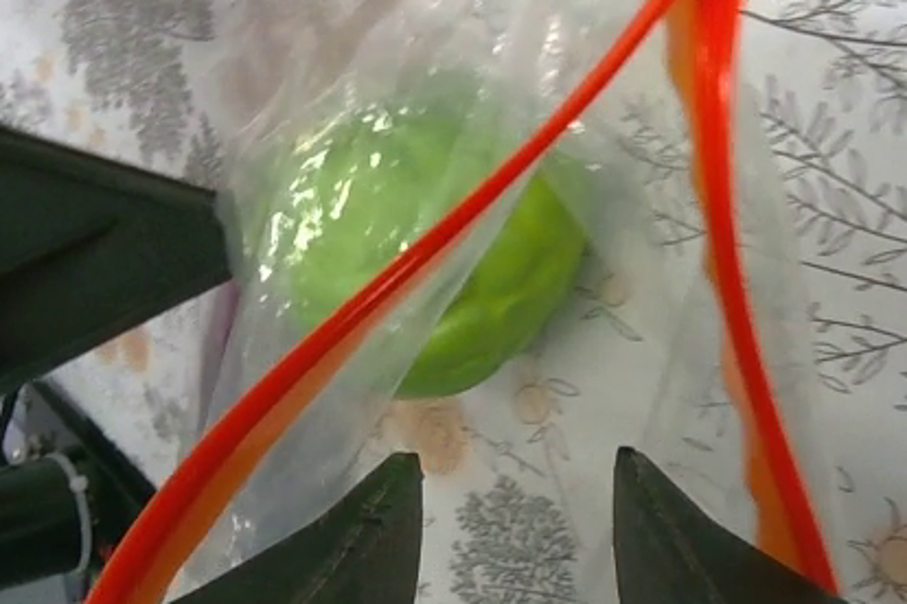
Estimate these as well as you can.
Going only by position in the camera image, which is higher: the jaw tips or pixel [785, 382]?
Pixel [785, 382].
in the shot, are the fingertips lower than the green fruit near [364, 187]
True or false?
True.
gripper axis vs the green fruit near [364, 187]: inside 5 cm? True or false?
true
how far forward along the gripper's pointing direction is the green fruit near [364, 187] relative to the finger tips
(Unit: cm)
Approximately 6.2 cm.
